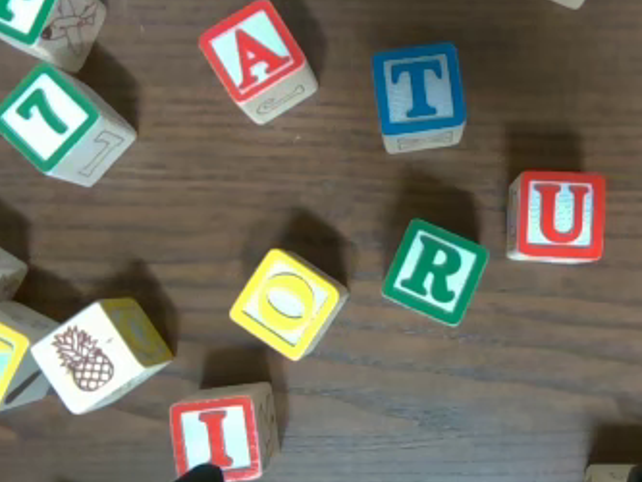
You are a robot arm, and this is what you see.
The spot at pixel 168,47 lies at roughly 0.268 meters from the camera.
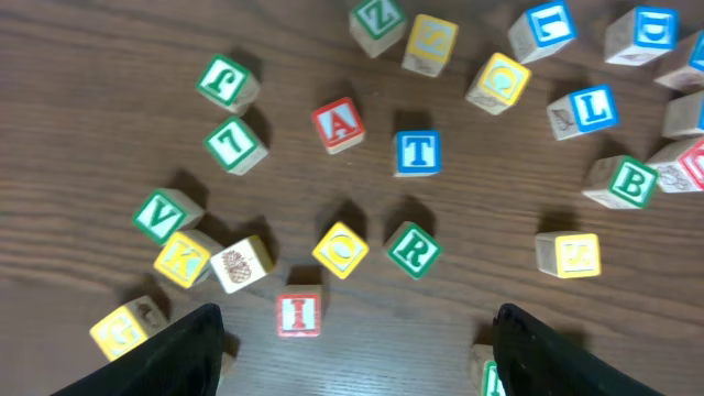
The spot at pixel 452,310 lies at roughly 0.281 meters from the camera.
